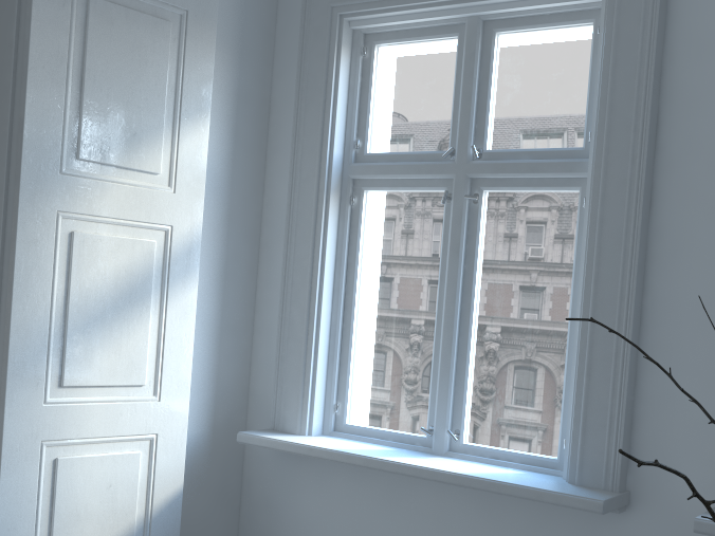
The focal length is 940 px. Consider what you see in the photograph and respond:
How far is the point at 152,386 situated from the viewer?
3.24 meters

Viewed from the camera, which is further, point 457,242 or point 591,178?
point 457,242

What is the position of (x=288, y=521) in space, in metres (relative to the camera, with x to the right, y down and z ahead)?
(-0.27, 1.00, 3.66)

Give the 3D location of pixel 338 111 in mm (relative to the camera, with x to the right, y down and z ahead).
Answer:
(-69, -595, 3629)

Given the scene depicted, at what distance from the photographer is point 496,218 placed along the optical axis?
3316mm

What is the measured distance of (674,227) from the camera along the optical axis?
286 cm

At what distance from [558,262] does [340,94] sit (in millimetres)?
1090

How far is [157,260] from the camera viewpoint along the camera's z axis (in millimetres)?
3238

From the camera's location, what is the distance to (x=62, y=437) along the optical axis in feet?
9.84

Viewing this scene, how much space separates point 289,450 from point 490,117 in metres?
1.40

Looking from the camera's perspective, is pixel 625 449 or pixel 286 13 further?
pixel 286 13

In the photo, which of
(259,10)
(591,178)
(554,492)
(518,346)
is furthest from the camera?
(259,10)

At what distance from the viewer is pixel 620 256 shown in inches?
114

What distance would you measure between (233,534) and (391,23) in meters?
2.10

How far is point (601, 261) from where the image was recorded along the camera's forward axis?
9.60 ft

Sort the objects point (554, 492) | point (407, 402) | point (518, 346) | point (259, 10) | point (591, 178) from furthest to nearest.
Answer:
point (259, 10) → point (407, 402) → point (518, 346) → point (591, 178) → point (554, 492)

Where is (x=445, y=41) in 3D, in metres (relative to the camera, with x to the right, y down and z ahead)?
(0.33, -0.83, 3.49)

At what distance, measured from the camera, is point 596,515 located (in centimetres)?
293

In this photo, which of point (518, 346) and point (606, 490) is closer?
point (606, 490)

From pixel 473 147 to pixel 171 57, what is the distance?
1.07 metres

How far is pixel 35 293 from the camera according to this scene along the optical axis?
2928 millimetres

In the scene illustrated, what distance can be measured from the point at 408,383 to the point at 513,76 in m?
1.17

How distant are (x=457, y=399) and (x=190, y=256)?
107 cm
